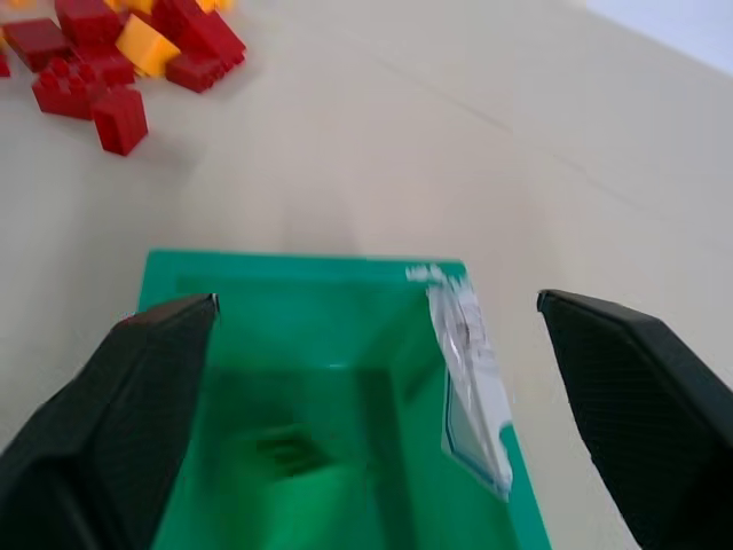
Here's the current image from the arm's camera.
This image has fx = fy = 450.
How much farther away does point x=355, y=393 sit than point x=632, y=505?
A. 3.7 centimeters
B. 13.6 centimeters
C. 7.1 centimeters
D. 26.2 centimeters
Answer:
B.
Point x=138, y=392 vs point x=466, y=342, which is nearer the lens?
A. point x=466, y=342
B. point x=138, y=392
Answer:
B.
depth from camera for point x=646, y=336
A. 7.0 centimeters
B. 3.4 centimeters
Answer:
A.
Is point x=655, y=329 further back in the scene than point x=184, y=259?
A. Yes
B. No
Answer:
B.
If you measured straight from point x=184, y=259 to point x=355, y=393 with a ruler, what would you get?
A. 9.8 centimeters
B. 21.2 centimeters
C. 2.1 centimeters
D. 4.5 centimeters
Answer:
A.
If you stretched a string from point x=655, y=329 straight to point x=466, y=342, how long would it be?
A. 8.1 centimeters
B. 13.8 centimeters
Answer:
A.
